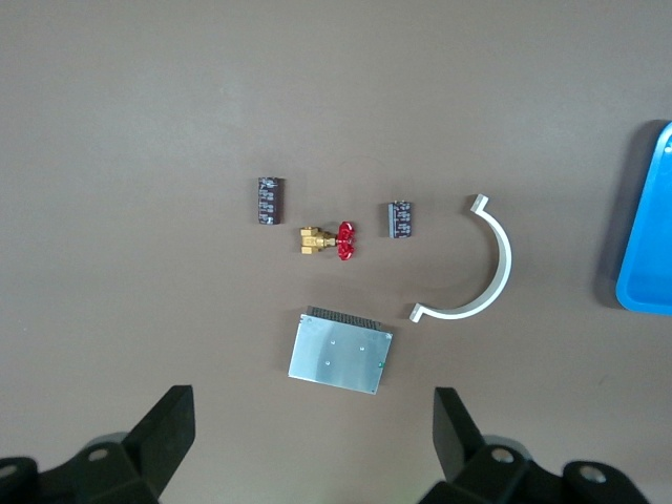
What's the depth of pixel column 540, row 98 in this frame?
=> ~20.9 in.
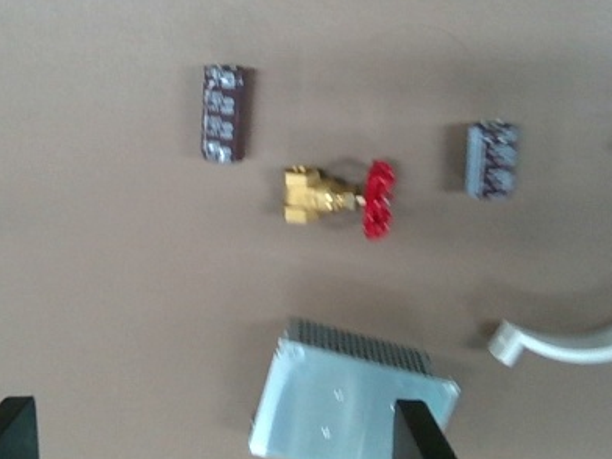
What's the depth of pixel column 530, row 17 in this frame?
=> ~15.5 in.
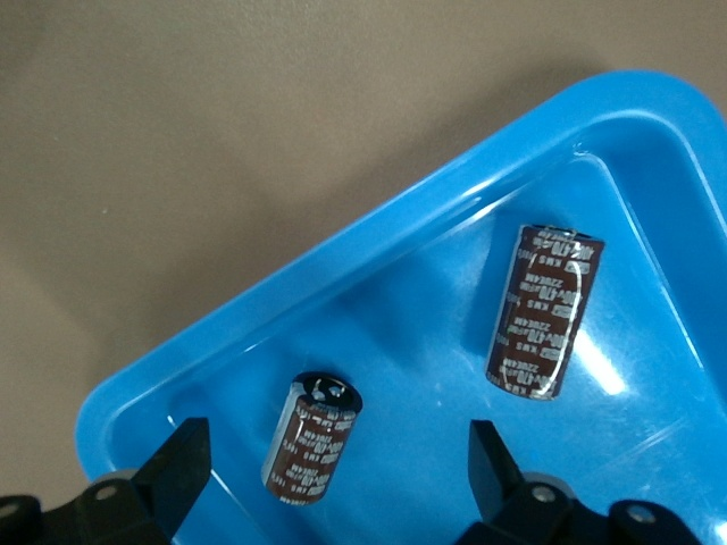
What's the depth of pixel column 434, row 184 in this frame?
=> ~5.5 in.
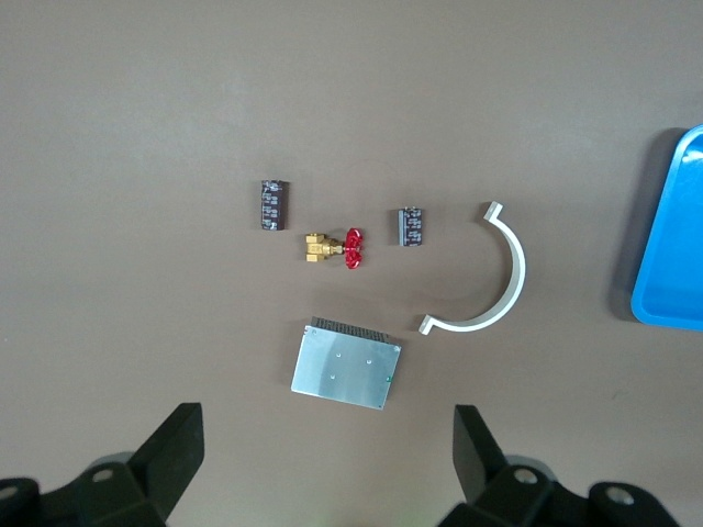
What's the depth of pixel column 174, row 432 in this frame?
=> ~5.0 in.
